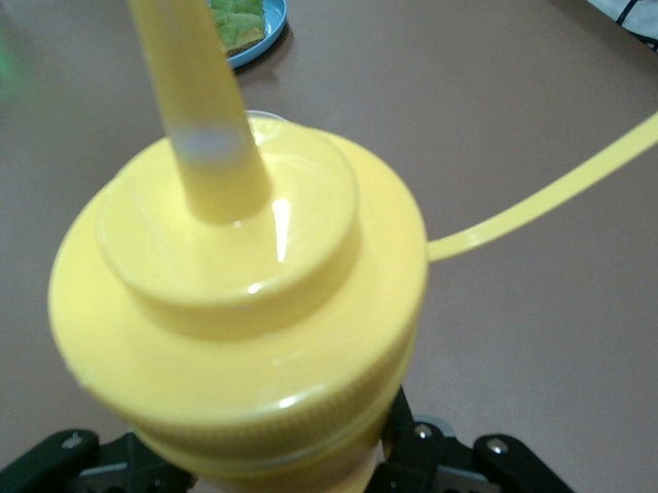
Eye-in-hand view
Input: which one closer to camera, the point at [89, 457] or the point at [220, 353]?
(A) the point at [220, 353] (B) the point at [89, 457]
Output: A
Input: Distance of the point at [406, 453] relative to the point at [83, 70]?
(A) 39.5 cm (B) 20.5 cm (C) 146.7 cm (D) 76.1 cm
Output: D
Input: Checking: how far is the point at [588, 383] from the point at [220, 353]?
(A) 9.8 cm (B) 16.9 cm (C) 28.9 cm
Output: C
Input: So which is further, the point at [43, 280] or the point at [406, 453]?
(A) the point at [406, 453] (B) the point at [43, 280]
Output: B
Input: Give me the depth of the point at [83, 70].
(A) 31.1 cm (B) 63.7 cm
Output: B
